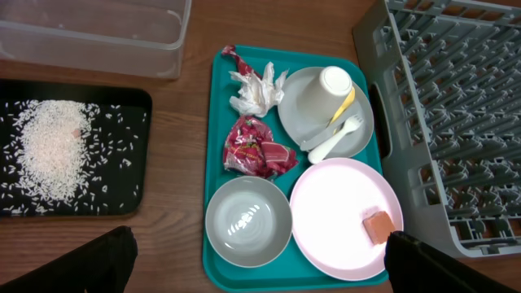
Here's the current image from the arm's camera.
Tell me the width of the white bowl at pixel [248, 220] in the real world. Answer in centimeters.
Somewhere near 11.9 centimeters.
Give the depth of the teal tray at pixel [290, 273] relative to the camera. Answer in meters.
The depth is 0.388 meters.
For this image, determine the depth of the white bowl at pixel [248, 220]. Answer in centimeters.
Somewhere near 39.3 centimeters.
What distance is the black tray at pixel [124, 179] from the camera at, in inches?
Roughly 15.1 inches from the viewpoint.
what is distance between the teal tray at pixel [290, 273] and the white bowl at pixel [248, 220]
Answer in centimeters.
Straight line: 9.9 centimeters.
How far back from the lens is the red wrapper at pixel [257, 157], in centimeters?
Maybe 41.3 centimeters.
